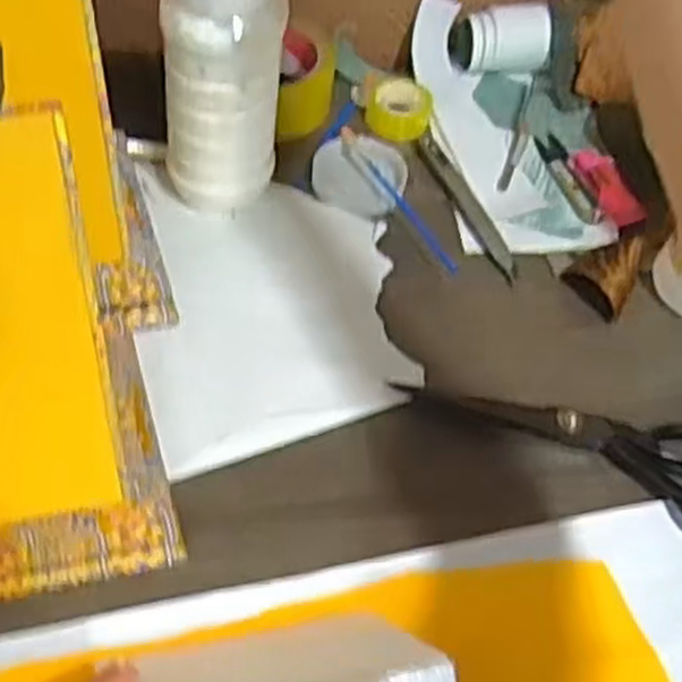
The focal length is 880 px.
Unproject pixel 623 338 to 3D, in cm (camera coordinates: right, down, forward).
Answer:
(19.0, 0.2, 64.3)

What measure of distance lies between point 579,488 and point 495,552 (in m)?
0.077

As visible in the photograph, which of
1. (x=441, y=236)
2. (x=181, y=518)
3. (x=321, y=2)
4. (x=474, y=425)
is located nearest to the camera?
(x=181, y=518)

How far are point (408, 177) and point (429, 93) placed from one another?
96mm

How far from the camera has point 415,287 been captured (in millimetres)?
648

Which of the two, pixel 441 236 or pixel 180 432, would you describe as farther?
pixel 441 236

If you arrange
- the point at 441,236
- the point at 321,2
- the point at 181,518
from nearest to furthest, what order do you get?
1. the point at 181,518
2. the point at 441,236
3. the point at 321,2

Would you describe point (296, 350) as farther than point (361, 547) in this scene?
Yes

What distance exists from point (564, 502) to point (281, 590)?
0.185 m

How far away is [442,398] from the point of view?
0.585m

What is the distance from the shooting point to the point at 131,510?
0.466 m

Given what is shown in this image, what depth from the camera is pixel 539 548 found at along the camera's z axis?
52.5cm

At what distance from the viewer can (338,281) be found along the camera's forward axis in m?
0.640

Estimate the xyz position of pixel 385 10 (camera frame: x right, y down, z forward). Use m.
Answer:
(0.032, -0.270, 0.799)

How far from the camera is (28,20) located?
523 millimetres

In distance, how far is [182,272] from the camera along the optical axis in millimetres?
627

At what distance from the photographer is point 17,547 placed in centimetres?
44.7

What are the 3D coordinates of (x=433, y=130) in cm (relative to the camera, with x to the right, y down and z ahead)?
(7.0, -16.4, 75.8)

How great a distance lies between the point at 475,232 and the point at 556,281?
0.069 meters

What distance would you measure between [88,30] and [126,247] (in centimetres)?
12.7

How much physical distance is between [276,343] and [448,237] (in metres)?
0.169

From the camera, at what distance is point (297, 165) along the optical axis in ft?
2.294

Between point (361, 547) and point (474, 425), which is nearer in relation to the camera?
point (361, 547)
